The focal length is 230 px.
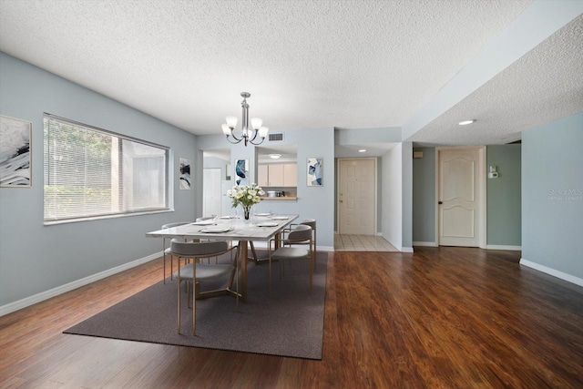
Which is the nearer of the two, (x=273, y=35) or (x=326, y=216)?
(x=273, y=35)

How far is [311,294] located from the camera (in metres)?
2.67

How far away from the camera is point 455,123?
3443mm

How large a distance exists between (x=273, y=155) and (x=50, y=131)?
15.0 feet

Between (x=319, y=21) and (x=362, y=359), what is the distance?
2.60m

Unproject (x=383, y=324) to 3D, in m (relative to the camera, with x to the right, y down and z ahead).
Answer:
(0.84, 1.18, 2.07)

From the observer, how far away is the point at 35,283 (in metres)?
2.47

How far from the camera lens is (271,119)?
14.2 ft

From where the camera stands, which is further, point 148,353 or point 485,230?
point 485,230

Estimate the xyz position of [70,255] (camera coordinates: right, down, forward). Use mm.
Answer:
(-2726, 753, 2814)

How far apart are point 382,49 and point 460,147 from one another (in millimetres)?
4113

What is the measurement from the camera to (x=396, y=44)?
2111 millimetres

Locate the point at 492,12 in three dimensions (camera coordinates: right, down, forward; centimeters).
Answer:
(152, -138, 173)

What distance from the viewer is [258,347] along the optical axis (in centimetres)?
172

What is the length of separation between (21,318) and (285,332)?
8.24 ft

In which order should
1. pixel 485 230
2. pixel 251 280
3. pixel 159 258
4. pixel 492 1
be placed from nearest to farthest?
pixel 492 1, pixel 251 280, pixel 159 258, pixel 485 230

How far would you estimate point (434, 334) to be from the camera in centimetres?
193

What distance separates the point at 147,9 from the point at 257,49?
900 millimetres

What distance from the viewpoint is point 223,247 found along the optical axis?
204 centimetres

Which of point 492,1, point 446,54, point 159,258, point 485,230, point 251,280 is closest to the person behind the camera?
point 492,1

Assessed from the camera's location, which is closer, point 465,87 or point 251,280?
point 465,87

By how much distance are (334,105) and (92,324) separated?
389 centimetres

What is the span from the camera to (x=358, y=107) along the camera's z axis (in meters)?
3.70
